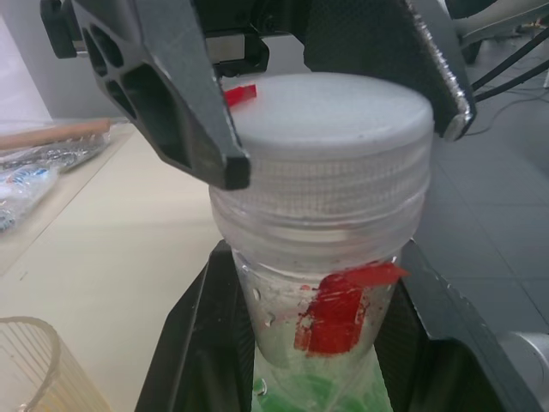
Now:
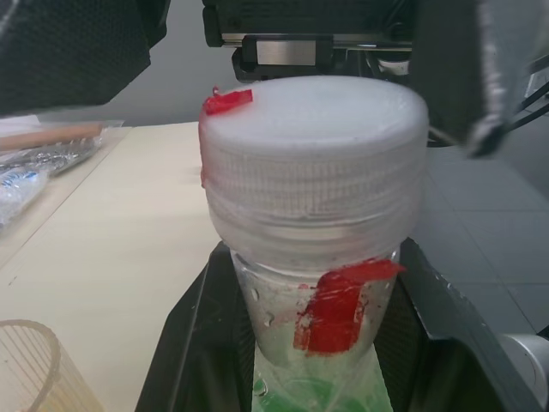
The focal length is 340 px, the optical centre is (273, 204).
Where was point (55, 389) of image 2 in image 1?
[55, 385]
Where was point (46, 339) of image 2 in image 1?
[48, 336]
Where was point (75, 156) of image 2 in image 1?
[85, 153]
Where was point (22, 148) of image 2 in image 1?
[34, 145]
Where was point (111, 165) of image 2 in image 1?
[119, 161]
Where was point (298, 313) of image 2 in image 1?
moved
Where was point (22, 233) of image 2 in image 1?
[33, 228]
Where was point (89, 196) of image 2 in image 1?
[98, 193]
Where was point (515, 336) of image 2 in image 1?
[524, 334]
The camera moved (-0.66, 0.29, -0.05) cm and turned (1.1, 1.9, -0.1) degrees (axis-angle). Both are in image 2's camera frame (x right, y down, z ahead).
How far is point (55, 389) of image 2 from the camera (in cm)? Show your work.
In image 1: (55, 385)
Lens distortion: small
With the camera's turn undone = (55, 385) rotated by (-1.1, -1.9, 0.1) degrees = (36, 397)
Parallax in x = 36 − 55 = -19 px
Pixels from centre = 36 − 273 = -237 px
Depth = (focal length × move right − pixels from centre × move ahead) / parallax = (340 × (-0.66) − (-237) × (-0.05)) / (-19) = (-224.4 − 11.85) / (-19) = -236.25 / (-19) = 12.4 cm
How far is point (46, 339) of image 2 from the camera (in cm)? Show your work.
In image 1: (48, 336)
Lens distortion: small
With the camera's turn undone = (48, 336) rotated by (-1.1, -1.9, 0.1) degrees = (29, 346)
Parallax in x = 29 − 46 = -17 px
Pixels from centre = 29 − 273 = -244 px
Depth = (focal length × move right − pixels from centre × move ahead) / parallax = (340 × (-0.66) − (-244) × (-0.05)) / (-17) = (-224.4 − 12.2) / (-17) = -236.6 / (-17) = 13.9 cm
